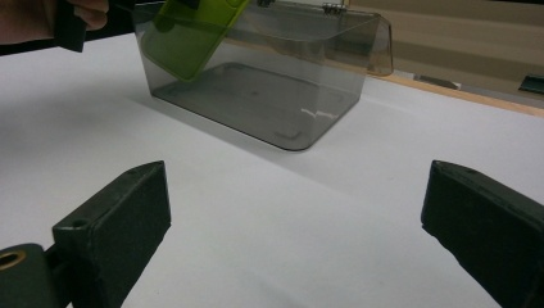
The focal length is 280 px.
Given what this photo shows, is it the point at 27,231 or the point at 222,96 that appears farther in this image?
the point at 222,96

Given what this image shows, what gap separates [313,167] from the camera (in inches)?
9.46

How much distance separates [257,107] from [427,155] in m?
0.165

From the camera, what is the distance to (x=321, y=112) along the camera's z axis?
25.4 cm

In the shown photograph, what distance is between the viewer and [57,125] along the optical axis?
0.283 meters

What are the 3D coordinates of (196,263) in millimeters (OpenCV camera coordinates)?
(-44, 65, 163)

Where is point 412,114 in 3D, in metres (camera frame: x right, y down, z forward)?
(0.165, -0.045, 0.325)

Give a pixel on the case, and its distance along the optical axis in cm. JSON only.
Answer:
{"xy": [191, 35], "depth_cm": 25.3}

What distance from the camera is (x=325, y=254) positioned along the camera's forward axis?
17.1 centimetres

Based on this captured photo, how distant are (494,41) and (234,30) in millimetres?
1324

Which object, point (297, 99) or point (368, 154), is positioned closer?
point (297, 99)

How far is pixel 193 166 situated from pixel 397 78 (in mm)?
339

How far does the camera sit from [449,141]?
280 millimetres

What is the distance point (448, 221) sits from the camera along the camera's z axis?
0.084 metres

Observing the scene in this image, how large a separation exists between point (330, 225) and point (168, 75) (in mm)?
233

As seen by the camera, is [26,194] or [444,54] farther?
[444,54]

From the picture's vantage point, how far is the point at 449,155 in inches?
10.23

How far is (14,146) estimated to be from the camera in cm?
25.0

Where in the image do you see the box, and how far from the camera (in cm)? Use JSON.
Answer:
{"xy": [268, 90], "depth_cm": 23.4}
